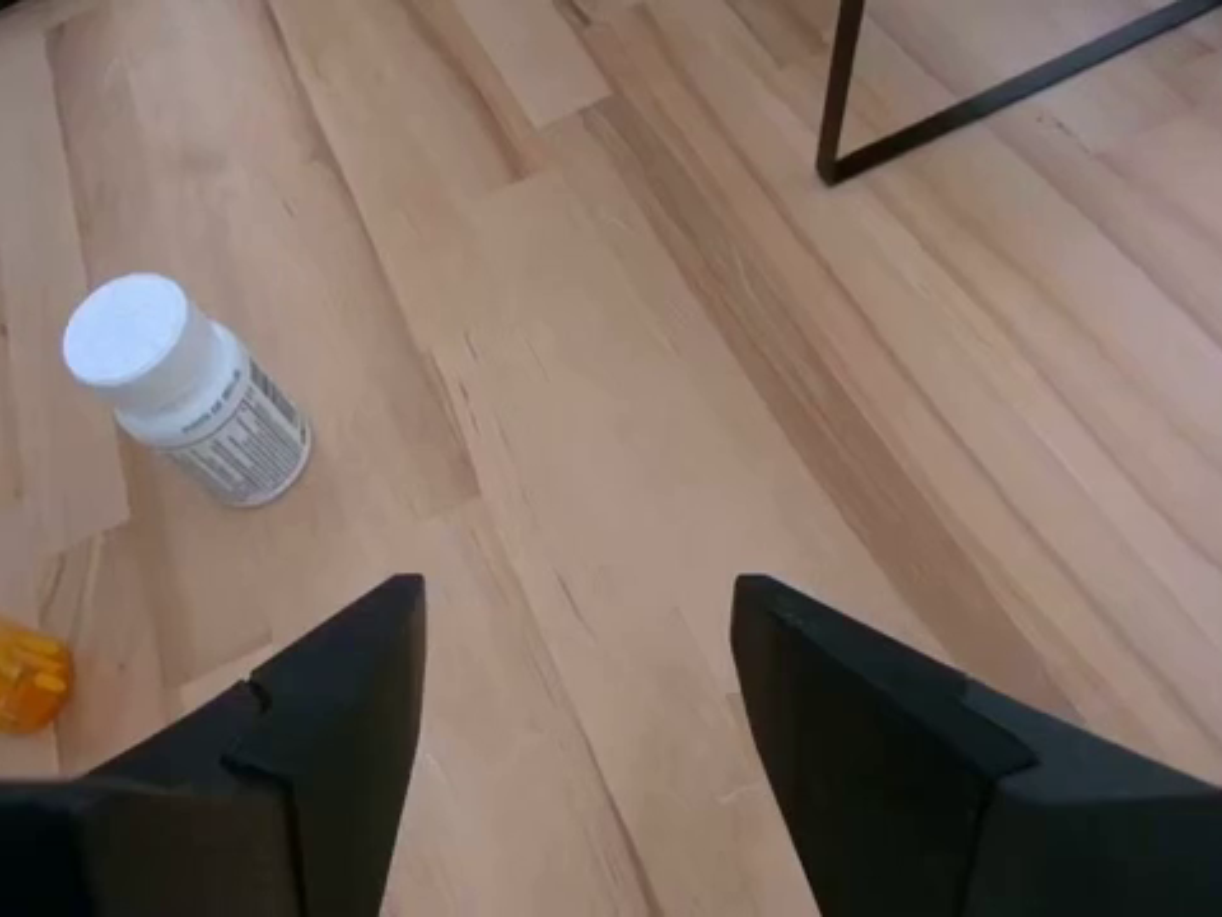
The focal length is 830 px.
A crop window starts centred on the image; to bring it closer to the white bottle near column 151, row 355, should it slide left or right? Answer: left
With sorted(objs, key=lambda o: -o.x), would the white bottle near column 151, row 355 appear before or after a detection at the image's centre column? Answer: after
